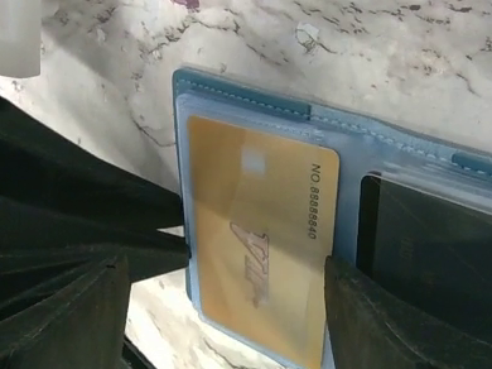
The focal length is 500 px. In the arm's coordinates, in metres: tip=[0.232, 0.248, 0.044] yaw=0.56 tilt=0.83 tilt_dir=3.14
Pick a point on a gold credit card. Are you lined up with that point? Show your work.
Gold credit card: pixel (263, 187)
Spot straight below the gripper: (265, 243)
Error right in the picture ≈ 0.000 m
Error up in the picture ≈ 0.020 m
Picture right, in the arm's axes = (cos(yaw), sin(yaw)) = (cos(0.56), sin(0.56)) = (0.847, 0.531)
Picture up, in the arm's axes = (-sin(yaw), cos(yaw)) = (-0.531, 0.847)
Move = error right * picture right + error up * picture up = 0.000 * (0.847, 0.531) + 0.020 * (-0.531, 0.847) = (-0.011, 0.017) m
Target = tip + move = (0.232, 0.248) + (-0.011, 0.017) = (0.221, 0.265) m
Length of the move = sqrt((-0.011)^2 + 0.017^2) = 0.02025 m
Lined up (within 0.02 m)? 0.02025 >= 0.02, so no
